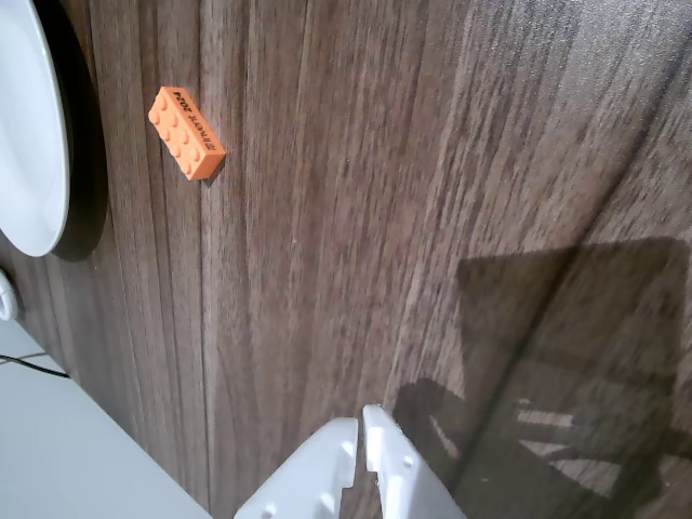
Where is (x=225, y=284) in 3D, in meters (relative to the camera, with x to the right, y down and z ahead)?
(-0.047, 0.001, 0.192)

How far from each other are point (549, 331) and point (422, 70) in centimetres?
8.2

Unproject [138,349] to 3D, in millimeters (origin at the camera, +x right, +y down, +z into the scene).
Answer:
(-132, 50, 280)

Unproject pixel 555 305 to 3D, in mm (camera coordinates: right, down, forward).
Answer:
(66, 6, 104)

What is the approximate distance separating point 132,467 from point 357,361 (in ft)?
0.94

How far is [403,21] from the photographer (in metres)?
0.11

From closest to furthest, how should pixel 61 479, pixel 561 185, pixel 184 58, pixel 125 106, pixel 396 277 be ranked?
pixel 561 185 → pixel 396 277 → pixel 184 58 → pixel 125 106 → pixel 61 479

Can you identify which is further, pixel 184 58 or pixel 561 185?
pixel 184 58

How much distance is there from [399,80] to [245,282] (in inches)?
4.30

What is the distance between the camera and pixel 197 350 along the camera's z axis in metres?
0.23

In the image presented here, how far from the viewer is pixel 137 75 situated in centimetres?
18.6

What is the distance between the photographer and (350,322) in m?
0.15

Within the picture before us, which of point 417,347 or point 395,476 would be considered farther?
point 417,347

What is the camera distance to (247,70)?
5.71 inches

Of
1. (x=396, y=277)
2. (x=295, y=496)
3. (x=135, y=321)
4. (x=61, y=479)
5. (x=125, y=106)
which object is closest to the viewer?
(x=295, y=496)

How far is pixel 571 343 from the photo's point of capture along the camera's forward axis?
0.341 ft

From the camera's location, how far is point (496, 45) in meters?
0.10

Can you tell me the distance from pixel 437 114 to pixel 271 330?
116 mm

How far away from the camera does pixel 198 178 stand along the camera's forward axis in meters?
0.17

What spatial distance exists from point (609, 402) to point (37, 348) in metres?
0.55

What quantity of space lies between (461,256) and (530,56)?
5.4 centimetres

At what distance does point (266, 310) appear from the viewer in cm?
17.9

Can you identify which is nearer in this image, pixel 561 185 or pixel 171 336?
pixel 561 185
